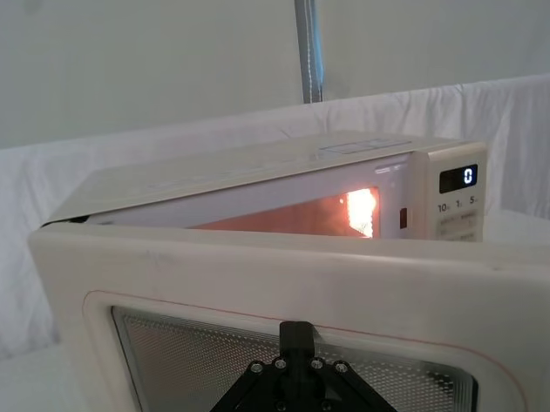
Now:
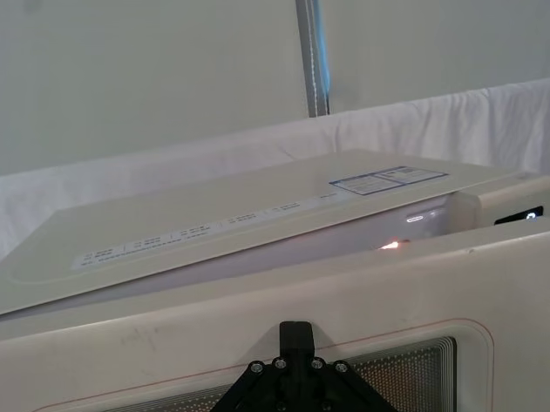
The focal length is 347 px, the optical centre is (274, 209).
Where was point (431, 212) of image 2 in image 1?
[395, 166]
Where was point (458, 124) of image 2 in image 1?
[434, 114]
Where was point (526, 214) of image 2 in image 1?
[464, 170]
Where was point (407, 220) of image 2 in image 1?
[376, 171]
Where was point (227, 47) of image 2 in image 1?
[233, 40]
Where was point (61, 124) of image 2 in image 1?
[82, 104]
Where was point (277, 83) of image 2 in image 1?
[276, 74]
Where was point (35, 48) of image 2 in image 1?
[62, 34]
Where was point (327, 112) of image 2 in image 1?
[320, 100]
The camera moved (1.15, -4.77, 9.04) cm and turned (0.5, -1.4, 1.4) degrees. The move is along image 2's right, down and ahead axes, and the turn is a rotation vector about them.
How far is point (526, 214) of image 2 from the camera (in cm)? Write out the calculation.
In image 1: (464, 170)
Lens distortion: small
Without the rotation = (464, 170) rotated by (-0.5, 1.4, -1.4) degrees = (474, 168)
Parallax in x = 474 − 526 = -52 px
Pixels from centre = 474 − 274 = 200 px
Depth = (focal length × move right − pixels from centre × move ahead) / parallax = (347 × 1.15 − 200 × 9.04) / (-52) = (399.05 − 1808) / (-52) = -1408.95 / (-52) = 27.1 cm
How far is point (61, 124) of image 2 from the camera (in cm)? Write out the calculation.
In image 1: (82, 104)
Lens distortion: small
Without the rotation = (82, 104) rotated by (-0.5, 1.4, -1.4) degrees = (91, 113)
Parallax in x = 91 − 61 = 30 px
Pixels from centre = 91 − 274 = -183 px
Depth = (focal length × move right − pixels from centre × move ahead) / parallax = (347 × 1.15 − (-183) × 9.04) / 30 = (399.05 − (-1654.32)) / 30 = 2053.37 / 30 = 68.4 cm
